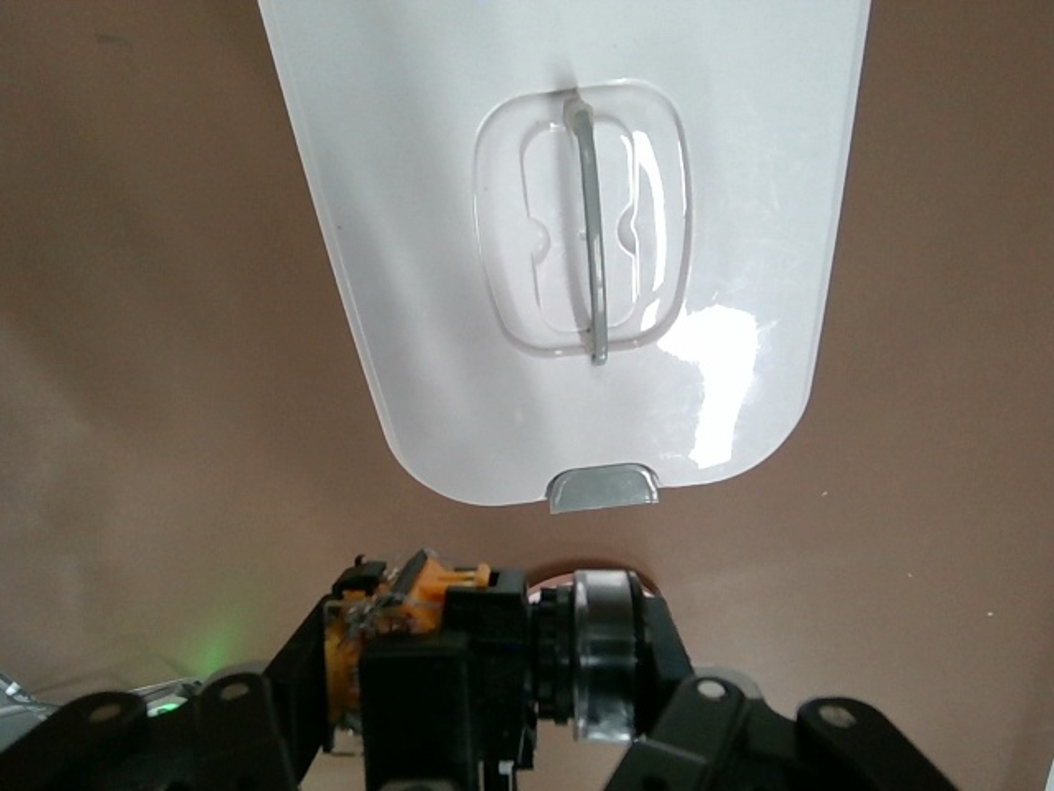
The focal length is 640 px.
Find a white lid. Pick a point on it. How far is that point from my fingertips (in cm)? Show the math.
Where the fingertips would meet: at (492, 644), depth ≈ 16.4 cm
White lid: at (440, 149), depth ≈ 27.0 cm
Ahead = object depth − fingertip depth = 27.0 − 16.4 = 10.6 cm
Right of the fingertips ≈ -2.9 cm
Down from the fingertips ≈ -17.0 cm
Distance = √(ahead² + right² + down²) = √(10.6² + (-2.9)² + (-17.0)²) = 20.2 cm
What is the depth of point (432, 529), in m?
0.593
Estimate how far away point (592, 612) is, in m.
0.131
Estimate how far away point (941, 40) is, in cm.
38.7
